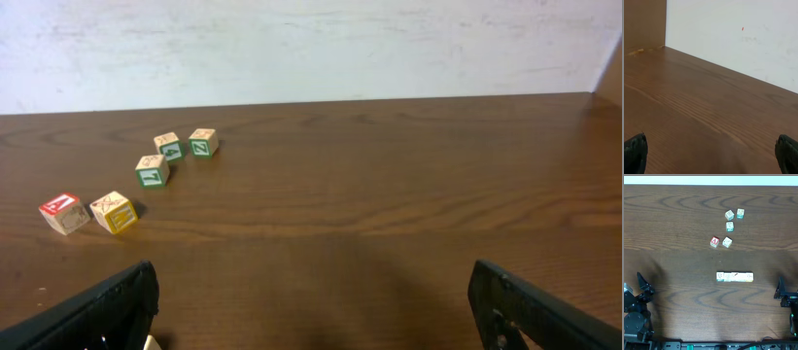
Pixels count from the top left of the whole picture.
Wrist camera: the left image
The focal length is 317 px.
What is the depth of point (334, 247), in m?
0.314
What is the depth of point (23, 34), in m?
0.523
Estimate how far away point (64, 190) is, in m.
0.405
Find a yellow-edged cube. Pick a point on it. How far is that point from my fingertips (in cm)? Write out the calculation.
Where the fingertips would meet: pixel (307, 289), depth: about 9.5 cm
Yellow-edged cube: pixel (115, 211), depth: about 33.2 cm
Forward = object depth - fingertip depth = 33.2 - 9.5 = 23.7 cm
Right of the fingertips: about -20.4 cm
Down from the fingertips: about 0.5 cm
Distance = sqrt(forward^2 + right^2 + down^2) = sqrt(23.7^2 + (-20.4)^2 + 0.5^2) = 31.3 cm
